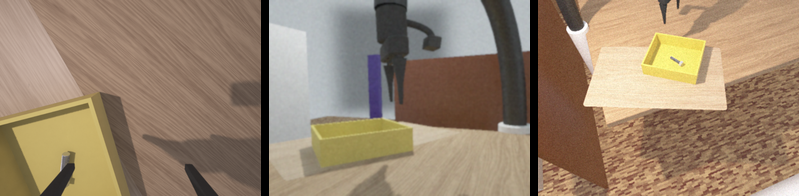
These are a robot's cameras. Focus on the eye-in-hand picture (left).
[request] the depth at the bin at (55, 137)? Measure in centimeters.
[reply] ~22.4 cm
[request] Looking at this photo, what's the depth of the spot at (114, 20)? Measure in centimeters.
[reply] ~19.9 cm
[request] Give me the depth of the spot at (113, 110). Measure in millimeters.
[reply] ~222 mm
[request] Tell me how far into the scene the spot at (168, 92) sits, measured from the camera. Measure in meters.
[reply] ~0.219 m
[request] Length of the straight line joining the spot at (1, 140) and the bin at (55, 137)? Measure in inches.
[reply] ~3.1 in
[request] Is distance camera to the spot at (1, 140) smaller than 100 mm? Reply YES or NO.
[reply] NO
